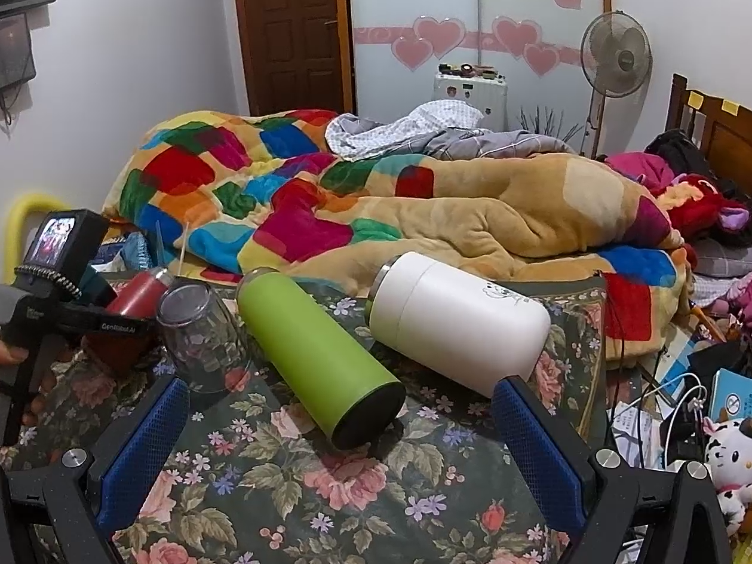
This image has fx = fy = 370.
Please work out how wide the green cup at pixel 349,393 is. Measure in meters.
I'd say 0.060 meters.
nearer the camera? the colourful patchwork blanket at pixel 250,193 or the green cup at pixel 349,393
The green cup is in front.
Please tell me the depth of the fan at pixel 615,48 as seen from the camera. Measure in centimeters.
I'd say 102.6 centimeters.
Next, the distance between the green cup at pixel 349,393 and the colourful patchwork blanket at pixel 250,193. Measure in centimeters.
Best guess: 69.6 centimeters.
